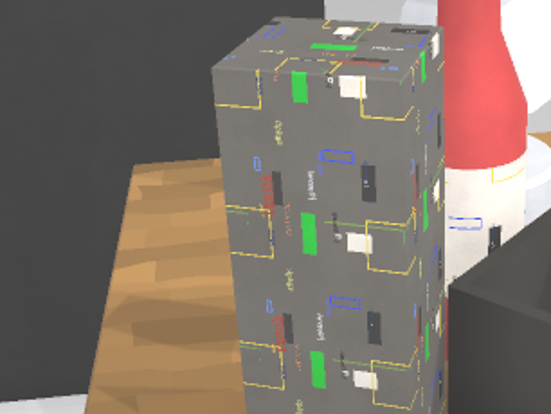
Query: Is the surface at (225, 303) or the box at (337, 247) the nearer one? Return JSON.
Result: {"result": "box at (337, 247)"}
Query: Distance, the box at (337, 247) to the surface at (416, 369) in centimetres? Return JSON.
Result: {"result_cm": 7}
Query: Depth estimate for the surface at (146, 143), please. Use centimetres. Return JSON.
Result: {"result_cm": 181}
